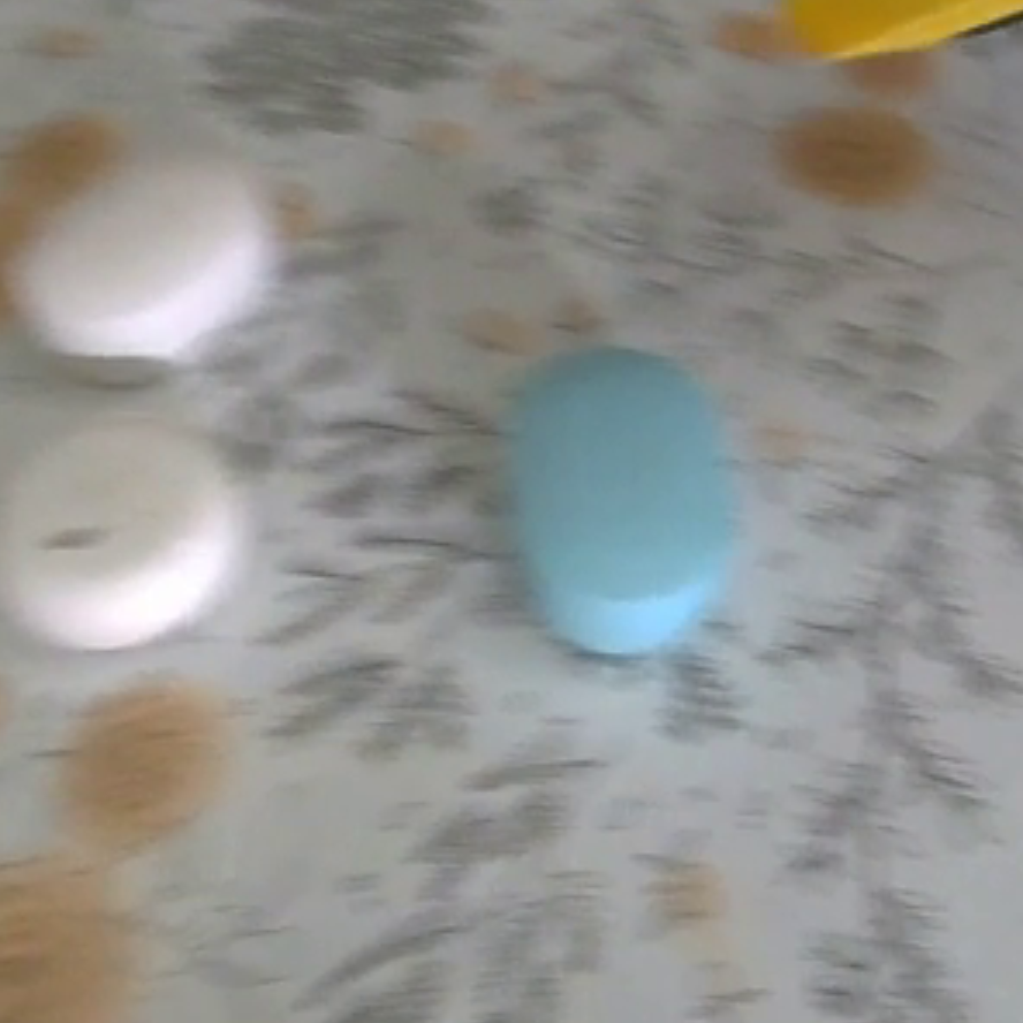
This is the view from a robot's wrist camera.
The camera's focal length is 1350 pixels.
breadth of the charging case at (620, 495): 4.1 centimeters.
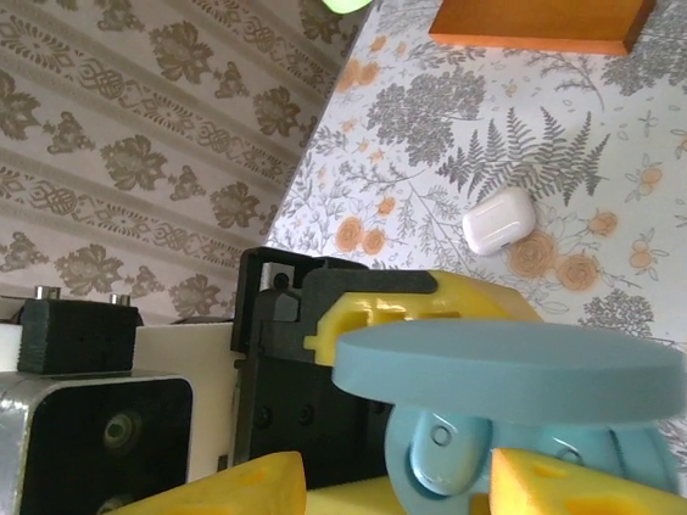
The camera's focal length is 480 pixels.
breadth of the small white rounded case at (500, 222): 4.3 centimeters.
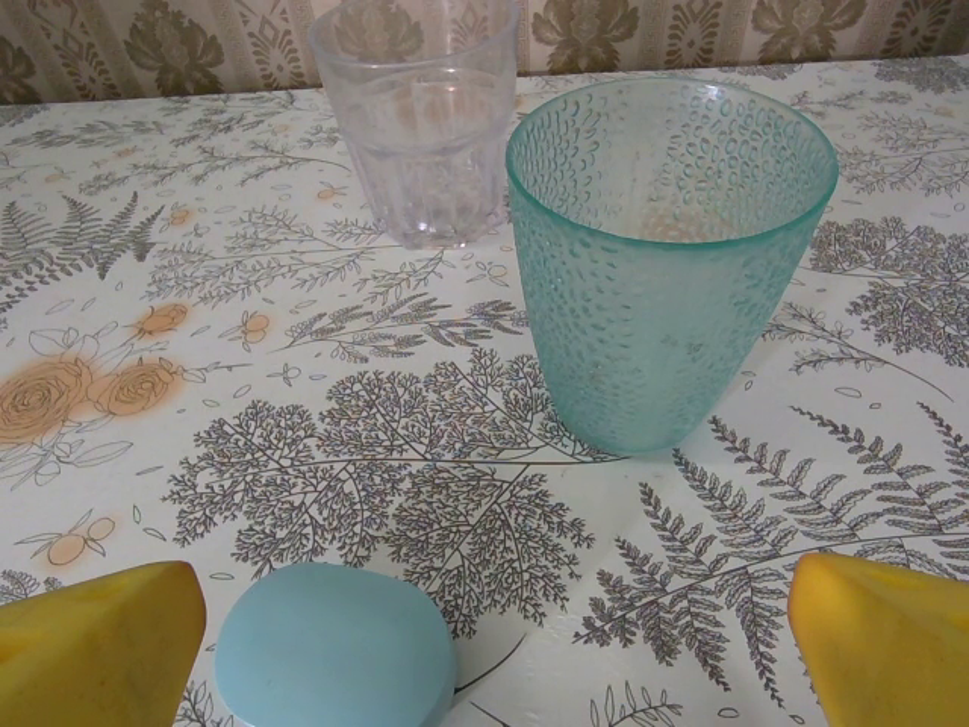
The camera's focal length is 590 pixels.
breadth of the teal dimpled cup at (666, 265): 7.0 centimeters.
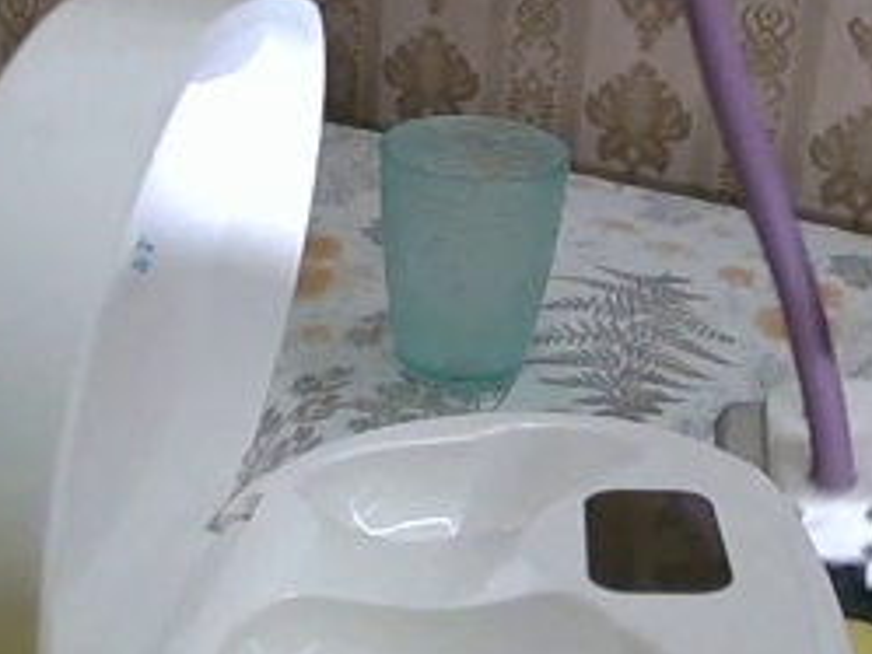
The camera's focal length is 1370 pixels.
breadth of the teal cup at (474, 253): 6.7 centimeters.
